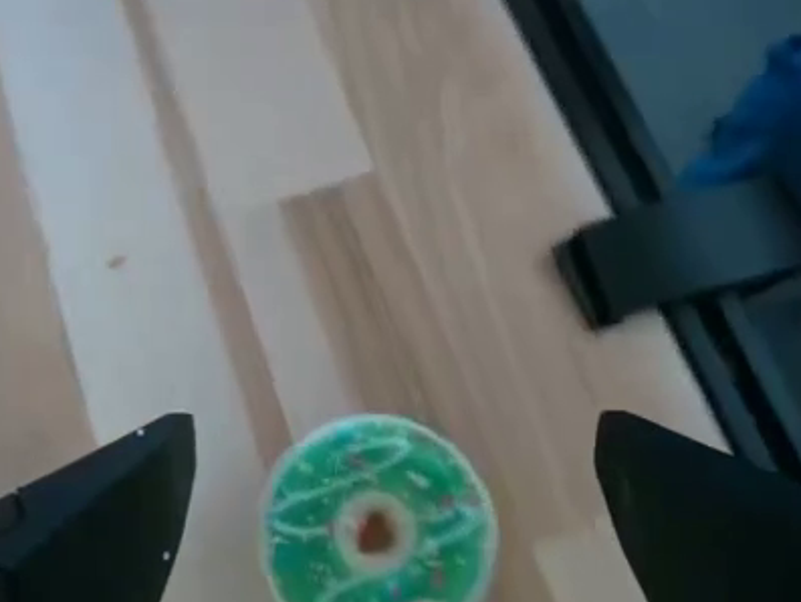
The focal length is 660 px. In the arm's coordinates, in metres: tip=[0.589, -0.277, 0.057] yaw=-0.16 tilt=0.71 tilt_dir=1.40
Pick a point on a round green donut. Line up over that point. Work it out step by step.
Round green donut: at (378, 534)
Spot straight below the gripper: (392, 469)
Offset right in the image ≈ -0.002 m
Offset up in the image ≈ -0.012 m
Image right, in the arm's axes = (cos(yaw), sin(yaw)) = (cos(-0.16), sin(-0.16)) = (0.987, -0.159)
Image up, in the arm's axes = (-sin(yaw), cos(yaw)) = (0.159, 0.987)
Move = offset right × image right + offset up × image up = -0.002 × (0.987, -0.159) + (-0.012) × (0.159, 0.987) = (-0.004, -0.012) m
Goal = tip + move = (0.589, -0.277) + (-0.004, -0.012) = (0.585, -0.289) m
Length of the move = √((-0.004)² + (-0.012)²) = 0.013 m
Lined up to begin with (within 0.02 m)? 0.013 < 0.02, so yes
